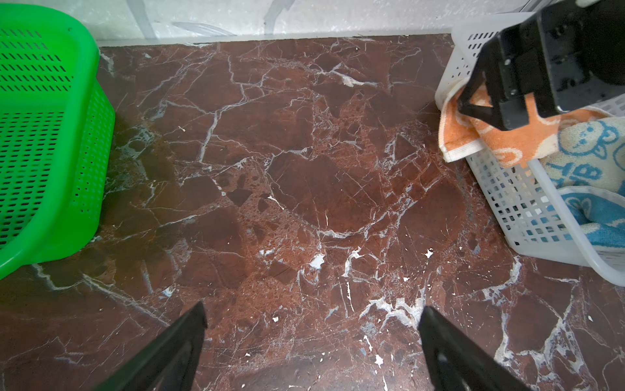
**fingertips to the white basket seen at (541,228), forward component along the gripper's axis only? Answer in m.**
0.155 meters forward.

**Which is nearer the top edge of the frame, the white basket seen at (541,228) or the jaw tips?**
The white basket seen at (541,228) is nearer the top of the frame than the jaw tips.

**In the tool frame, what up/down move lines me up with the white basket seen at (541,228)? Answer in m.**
It's 0.066 meters down in the gripper's frame.

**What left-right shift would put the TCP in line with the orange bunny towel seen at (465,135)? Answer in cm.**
20.0 centimeters to the right, more or less.

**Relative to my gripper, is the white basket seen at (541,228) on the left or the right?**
Right for the white basket seen at (541,228).

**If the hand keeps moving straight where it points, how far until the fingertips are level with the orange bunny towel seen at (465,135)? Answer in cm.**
I'd say 21.8 centimeters.

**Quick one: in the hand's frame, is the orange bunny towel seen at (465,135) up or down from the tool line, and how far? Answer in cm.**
You'd move 2.6 centimeters up.

